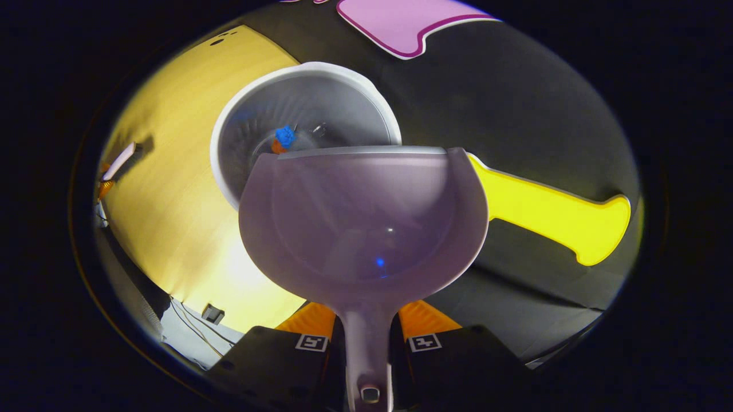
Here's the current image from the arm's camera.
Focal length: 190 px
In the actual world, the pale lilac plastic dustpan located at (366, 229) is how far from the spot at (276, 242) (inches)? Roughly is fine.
~3 inches
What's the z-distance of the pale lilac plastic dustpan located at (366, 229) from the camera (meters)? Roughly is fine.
~0.17 meters
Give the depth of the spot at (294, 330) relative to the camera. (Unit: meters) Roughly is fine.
~0.08 meters
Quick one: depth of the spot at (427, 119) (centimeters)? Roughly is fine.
~22 centimeters
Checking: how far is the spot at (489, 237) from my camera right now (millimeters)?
~333 millimeters
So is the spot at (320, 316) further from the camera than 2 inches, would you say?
yep
